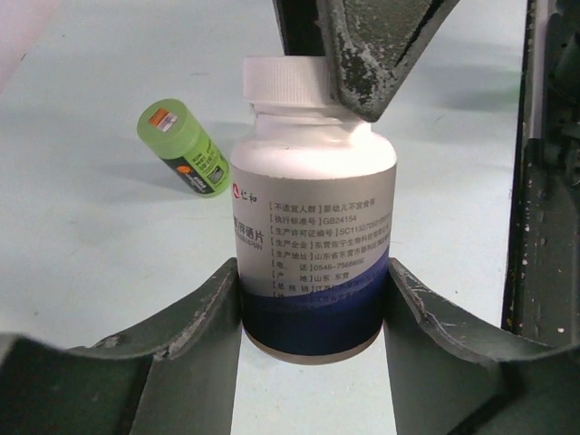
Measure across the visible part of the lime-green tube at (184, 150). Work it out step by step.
Physical span ~ 4.7 cm
Edge pixels: (169, 166), (204, 131)
Span in the image = sqrt((204 - 169)**2 + (166 - 131)**2) = 49 px
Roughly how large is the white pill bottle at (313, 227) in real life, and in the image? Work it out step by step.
Physical span ~ 8.6 cm
Edge pixels: (313, 57), (313, 362)
Span in the image = 362 - 57 = 305 px
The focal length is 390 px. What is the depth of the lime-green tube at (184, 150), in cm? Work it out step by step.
Distance = focal length * physical span / span in the image = 390 * 4.7 / 49 = 37.4 cm
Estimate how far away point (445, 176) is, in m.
0.391
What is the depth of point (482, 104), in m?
0.418
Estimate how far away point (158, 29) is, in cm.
56.6
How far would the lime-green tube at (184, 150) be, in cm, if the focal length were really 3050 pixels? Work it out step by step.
Distance = focal length * physical span / span in the image = 3050 * 4.7 / 49 = 292.6 cm
